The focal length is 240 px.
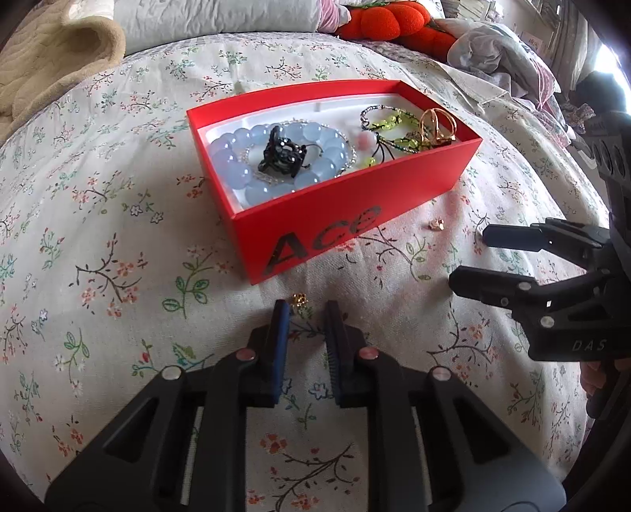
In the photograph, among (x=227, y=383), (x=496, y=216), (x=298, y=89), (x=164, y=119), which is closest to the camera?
(x=227, y=383)

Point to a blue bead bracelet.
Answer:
(236,158)

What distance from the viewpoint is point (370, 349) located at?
7.8 cm

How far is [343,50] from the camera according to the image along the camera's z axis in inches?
12.87

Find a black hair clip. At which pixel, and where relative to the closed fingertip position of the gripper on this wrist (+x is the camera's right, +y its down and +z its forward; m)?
[281, 156], offset (-0.011, -0.078, -0.022)

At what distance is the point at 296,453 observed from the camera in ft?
0.26

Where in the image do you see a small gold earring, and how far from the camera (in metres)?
[300, 300], 0.122 metres

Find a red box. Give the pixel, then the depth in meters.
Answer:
(316, 232), 0.111 meters

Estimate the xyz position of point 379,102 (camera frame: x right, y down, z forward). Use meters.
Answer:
(0.059, -0.114, 0.160)

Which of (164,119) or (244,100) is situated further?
(164,119)

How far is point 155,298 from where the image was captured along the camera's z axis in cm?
11.0

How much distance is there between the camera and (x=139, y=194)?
14.1 centimetres

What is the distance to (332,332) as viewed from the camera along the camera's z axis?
9.2 centimetres

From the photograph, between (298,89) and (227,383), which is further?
(298,89)

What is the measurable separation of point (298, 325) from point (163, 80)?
373mm

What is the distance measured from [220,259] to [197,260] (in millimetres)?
13

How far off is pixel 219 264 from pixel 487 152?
34.4 centimetres

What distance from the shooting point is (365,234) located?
145 mm

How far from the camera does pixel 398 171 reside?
0.10 m

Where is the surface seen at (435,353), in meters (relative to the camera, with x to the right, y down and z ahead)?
(0.069, 0.055, 0.105)

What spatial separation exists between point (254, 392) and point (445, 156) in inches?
5.84
